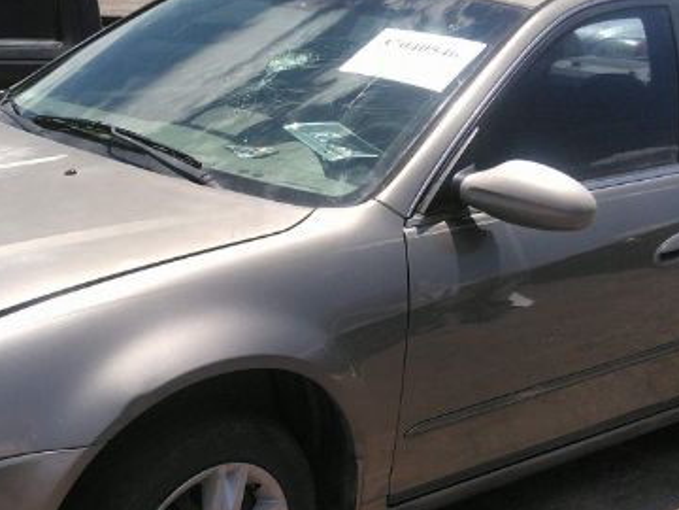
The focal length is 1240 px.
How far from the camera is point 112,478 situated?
244cm

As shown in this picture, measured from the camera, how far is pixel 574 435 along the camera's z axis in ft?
12.2

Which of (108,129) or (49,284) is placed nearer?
(49,284)

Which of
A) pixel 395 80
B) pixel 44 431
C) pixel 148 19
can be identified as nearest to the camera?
pixel 44 431

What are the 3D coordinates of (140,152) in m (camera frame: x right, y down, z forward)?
(-0.53, -0.27, 3.28)

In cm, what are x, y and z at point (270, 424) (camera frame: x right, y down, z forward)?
(-15, 38, 277)

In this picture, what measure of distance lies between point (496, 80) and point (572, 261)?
0.53 metres

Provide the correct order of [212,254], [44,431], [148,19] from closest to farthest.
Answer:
[44,431] → [212,254] → [148,19]

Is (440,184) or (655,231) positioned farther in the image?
(655,231)

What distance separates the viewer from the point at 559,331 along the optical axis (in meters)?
3.45

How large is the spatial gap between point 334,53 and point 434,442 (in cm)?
111

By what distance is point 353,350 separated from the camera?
288 centimetres

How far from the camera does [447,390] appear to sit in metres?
3.16

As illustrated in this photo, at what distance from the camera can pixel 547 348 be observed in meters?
3.43

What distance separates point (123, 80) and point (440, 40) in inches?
37.7

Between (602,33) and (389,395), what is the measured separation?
1373mm

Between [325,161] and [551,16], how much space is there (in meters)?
0.83

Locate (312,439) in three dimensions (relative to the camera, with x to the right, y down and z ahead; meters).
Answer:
(-0.07, 0.44, 2.97)

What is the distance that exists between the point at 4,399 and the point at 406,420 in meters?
1.13

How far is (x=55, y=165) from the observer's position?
3.20 metres

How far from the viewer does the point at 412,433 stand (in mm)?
3100

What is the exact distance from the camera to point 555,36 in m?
3.52
